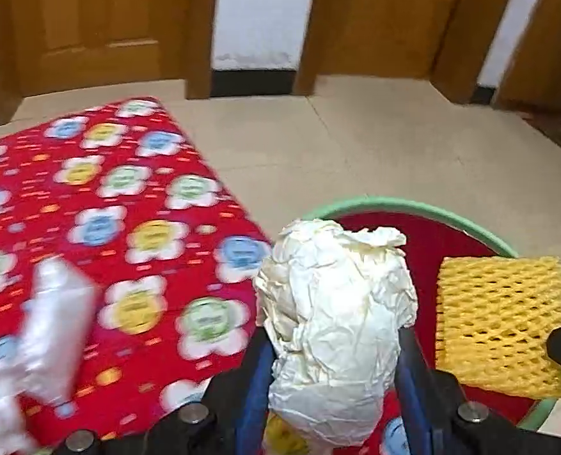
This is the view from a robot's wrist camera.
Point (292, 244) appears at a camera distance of 4.8 inches.
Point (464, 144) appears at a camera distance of 61.7 inches.
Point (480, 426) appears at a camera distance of 2.5 inches.
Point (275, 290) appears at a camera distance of 4.4 inches.
